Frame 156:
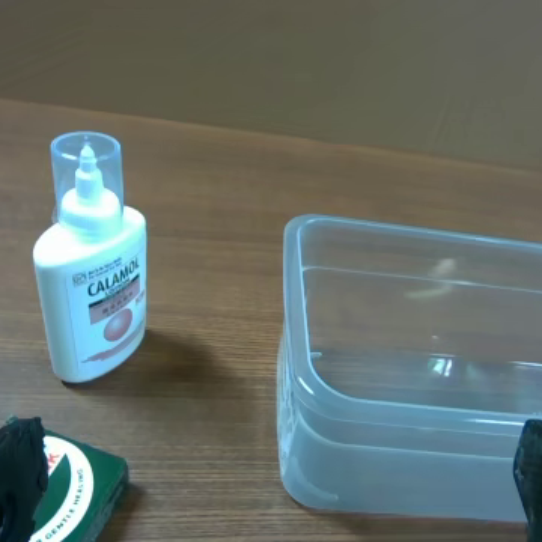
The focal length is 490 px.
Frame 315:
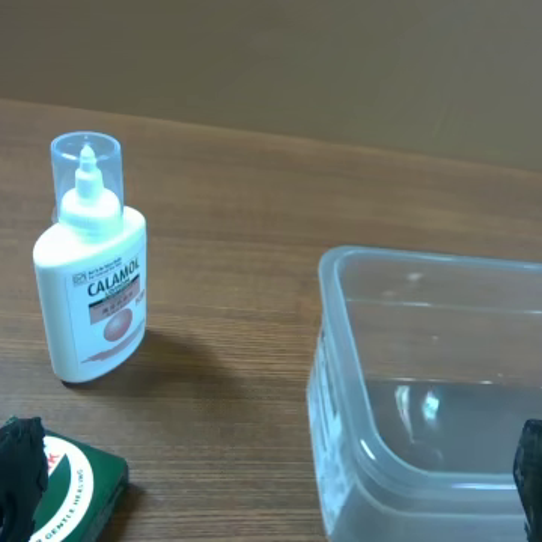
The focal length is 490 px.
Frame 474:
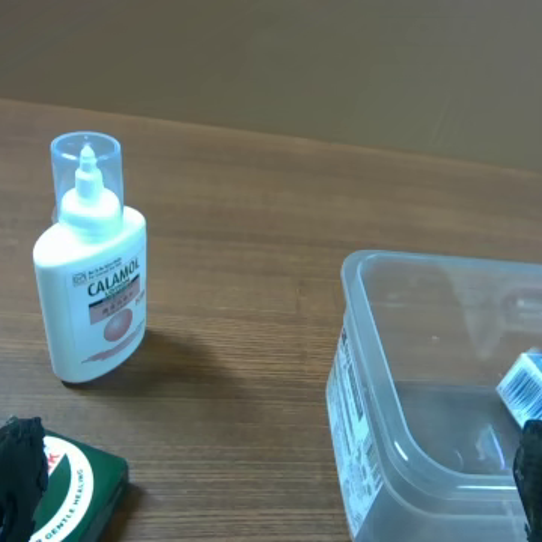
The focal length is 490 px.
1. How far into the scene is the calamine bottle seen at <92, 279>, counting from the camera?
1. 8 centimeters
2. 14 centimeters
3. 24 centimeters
3.
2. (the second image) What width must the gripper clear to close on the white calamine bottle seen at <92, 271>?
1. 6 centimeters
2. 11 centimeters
1.
